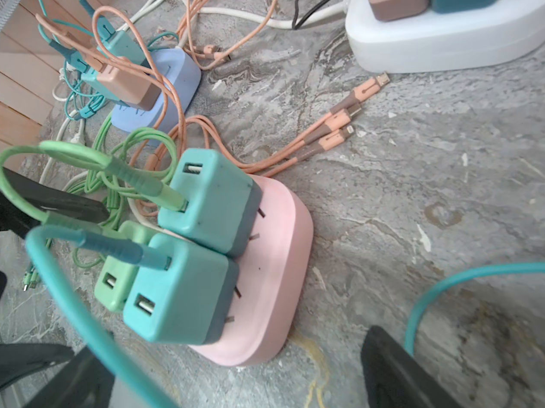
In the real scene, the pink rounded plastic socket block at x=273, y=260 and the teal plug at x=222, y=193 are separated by four centimetres, point to point.
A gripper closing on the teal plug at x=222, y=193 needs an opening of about five centimetres.
